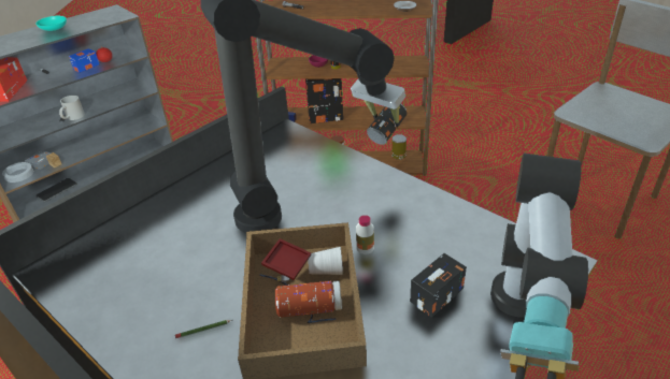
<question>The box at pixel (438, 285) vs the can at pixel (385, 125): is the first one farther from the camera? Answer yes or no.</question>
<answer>No</answer>
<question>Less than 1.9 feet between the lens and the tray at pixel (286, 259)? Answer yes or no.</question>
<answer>No</answer>
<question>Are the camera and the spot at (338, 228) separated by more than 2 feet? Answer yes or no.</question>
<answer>Yes</answer>
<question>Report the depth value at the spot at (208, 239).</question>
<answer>4.9 feet</answer>
